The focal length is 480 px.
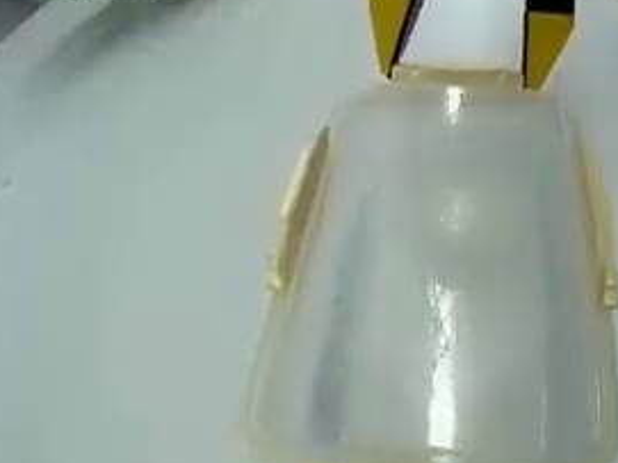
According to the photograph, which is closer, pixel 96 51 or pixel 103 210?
pixel 103 210

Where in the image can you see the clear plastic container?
(436, 288)

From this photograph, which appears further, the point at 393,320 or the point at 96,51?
the point at 96,51

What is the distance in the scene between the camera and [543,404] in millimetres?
170

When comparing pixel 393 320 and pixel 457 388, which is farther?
pixel 393 320

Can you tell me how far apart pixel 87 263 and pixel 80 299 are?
29mm

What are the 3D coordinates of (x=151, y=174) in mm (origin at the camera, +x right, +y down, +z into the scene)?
(-120, -43, 350)

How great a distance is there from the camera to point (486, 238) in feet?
0.73

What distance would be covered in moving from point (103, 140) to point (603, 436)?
1.415 feet

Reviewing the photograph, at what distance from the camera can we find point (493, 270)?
8.36 inches

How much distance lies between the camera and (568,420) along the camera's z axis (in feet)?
0.54

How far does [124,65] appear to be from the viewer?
513 mm

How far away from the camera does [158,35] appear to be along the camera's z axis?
21.43 inches

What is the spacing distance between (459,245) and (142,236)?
0.20 m

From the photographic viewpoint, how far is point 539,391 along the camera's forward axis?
174 mm

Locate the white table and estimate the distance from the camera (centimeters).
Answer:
[49, 254], 33.1 centimeters

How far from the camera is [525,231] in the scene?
8.60 inches

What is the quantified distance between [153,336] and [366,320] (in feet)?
0.40

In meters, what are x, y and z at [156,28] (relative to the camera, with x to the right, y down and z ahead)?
(-0.209, -0.256, 0.562)
